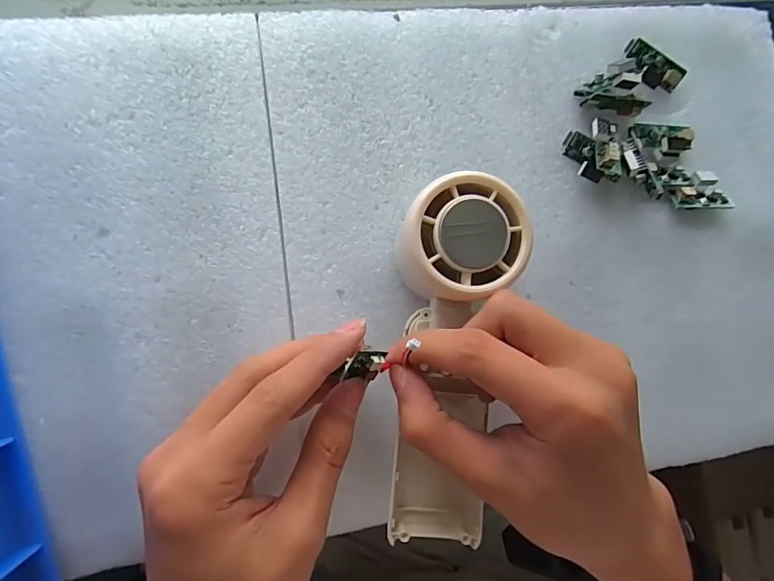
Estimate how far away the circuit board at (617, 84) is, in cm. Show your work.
Opposite edges: (580, 105), (641, 73)
Real size ≈ 4.0 cm
Size in pixels = √((641 − 580)² + (105 − 73)²) = 69 px
Focal length ≈ 430 px
Depth = focal length × real size / size in pixels = 430 × 4.0 / 69 = 24.9 cm
